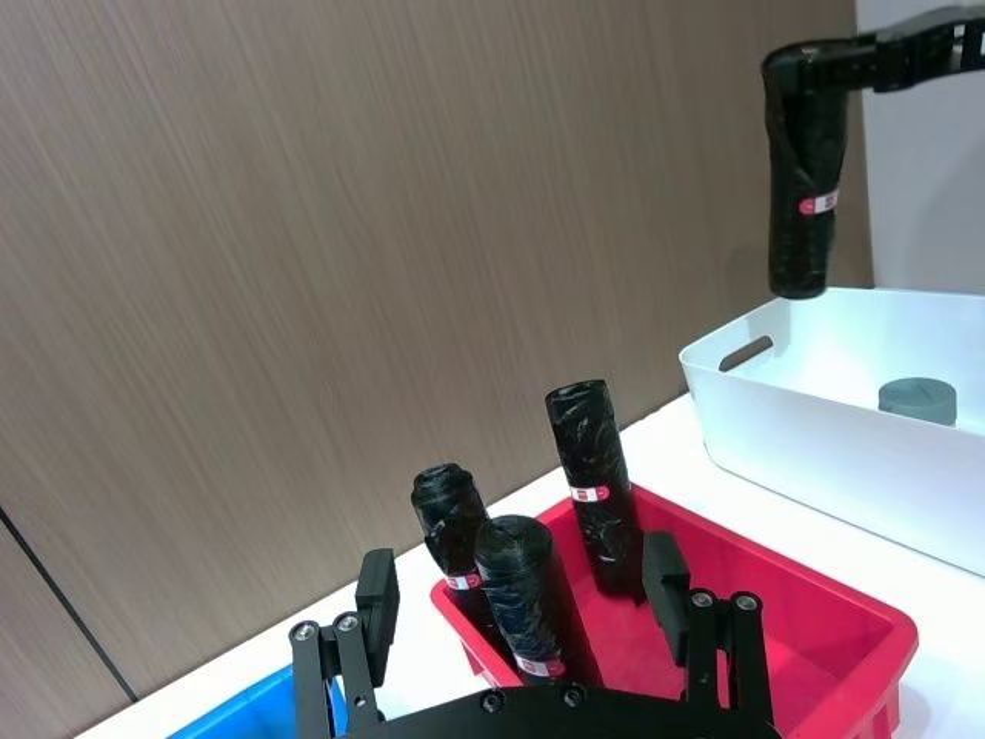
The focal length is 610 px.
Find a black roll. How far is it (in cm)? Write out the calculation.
Location: (525, 584)
Endpoints: (496, 620), (571, 592)
Size in the image = √((571 − 496)² + (620 − 592)²) = 80 px
True size ≈ 4.1 cm
Depth = focal length × true size ÷ size in the image = 610 × 4.1 ÷ 80 = 31.3 cm
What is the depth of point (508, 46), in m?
0.559
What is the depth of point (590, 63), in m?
0.599
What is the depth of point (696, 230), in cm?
69.7
